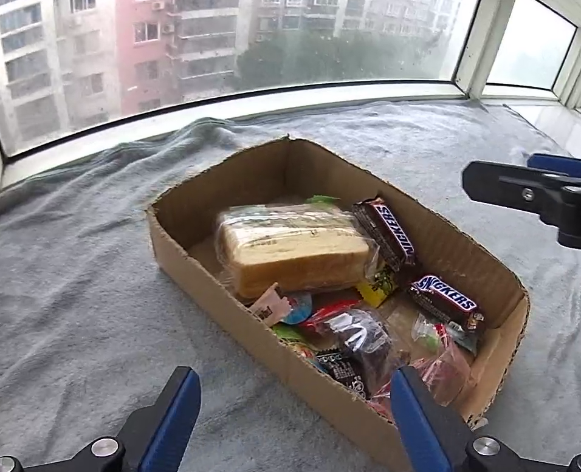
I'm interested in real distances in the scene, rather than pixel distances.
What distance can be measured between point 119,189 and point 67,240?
8.3cm

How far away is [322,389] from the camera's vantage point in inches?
7.37

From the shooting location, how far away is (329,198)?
0.325 m

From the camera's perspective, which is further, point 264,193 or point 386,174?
point 386,174

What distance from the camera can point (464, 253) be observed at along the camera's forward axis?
280mm

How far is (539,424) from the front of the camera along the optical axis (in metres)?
0.220

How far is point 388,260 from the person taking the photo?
0.291 meters

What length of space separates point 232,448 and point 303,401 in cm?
5.6

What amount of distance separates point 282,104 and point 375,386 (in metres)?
0.414

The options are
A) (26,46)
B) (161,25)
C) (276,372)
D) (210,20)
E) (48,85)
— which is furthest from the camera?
(210,20)

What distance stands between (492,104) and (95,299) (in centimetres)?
87.0

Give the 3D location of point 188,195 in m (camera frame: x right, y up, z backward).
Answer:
(-0.079, 0.032, -0.285)

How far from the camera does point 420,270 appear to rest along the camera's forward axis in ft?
1.000

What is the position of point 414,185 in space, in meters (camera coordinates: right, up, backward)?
(0.147, 0.062, -0.428)

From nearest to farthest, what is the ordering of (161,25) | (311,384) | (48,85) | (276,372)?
(311,384) → (276,372) → (48,85) → (161,25)

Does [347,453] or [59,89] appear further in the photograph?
[59,89]

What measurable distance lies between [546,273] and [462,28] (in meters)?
0.555

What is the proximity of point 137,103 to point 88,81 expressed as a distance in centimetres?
7.3

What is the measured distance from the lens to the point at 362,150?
47.1 centimetres

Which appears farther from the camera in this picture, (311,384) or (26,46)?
(26,46)

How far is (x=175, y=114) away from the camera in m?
0.452

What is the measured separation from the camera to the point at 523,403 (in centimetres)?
23.5

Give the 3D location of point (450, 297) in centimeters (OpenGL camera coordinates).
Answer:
(12.3, -4.6, -26.6)
